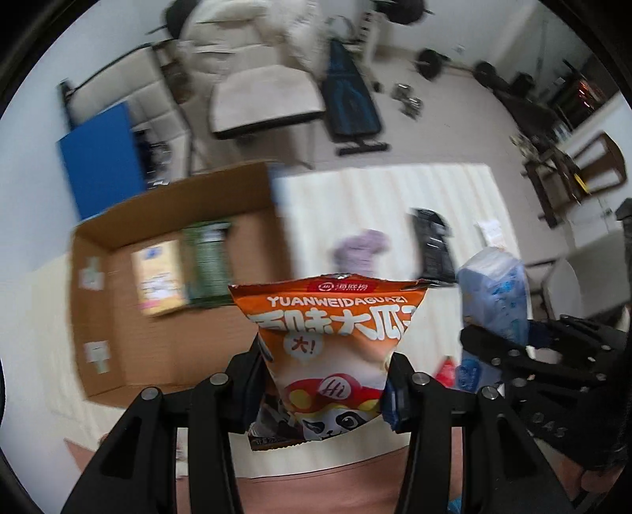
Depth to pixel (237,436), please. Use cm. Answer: 27.1 centimeters
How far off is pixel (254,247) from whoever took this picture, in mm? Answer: 315 millimeters
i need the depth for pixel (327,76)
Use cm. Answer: 104.2 centimeters
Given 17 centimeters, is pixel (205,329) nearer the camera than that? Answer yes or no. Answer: no
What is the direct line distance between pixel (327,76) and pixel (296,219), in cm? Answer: 123.6 centimeters
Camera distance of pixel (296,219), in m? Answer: 0.333 meters
